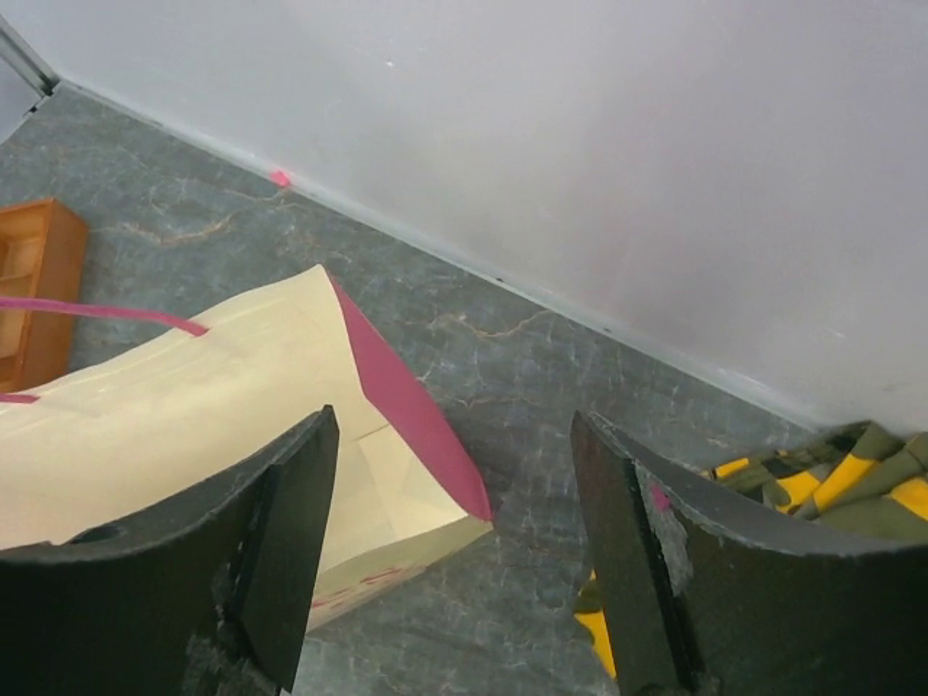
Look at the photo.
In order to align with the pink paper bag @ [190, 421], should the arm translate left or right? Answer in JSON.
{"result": "left"}
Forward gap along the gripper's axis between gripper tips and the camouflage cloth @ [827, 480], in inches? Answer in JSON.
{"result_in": 4.2}
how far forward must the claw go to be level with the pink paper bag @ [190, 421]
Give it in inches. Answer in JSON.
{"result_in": 2.6}
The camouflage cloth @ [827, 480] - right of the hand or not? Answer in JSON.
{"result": true}
